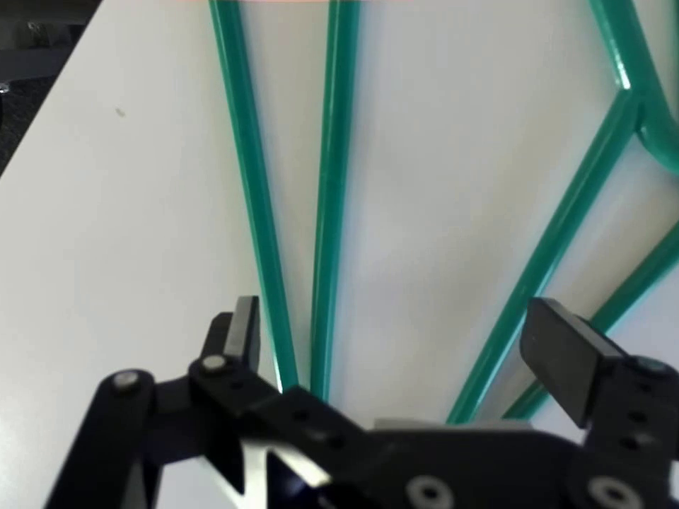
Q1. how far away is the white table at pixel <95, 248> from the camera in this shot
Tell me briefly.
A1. About 19.0 cm.

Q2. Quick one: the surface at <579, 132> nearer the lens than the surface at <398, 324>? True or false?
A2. True

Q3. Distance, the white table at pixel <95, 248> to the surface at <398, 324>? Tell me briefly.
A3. Approximately 12.6 cm.

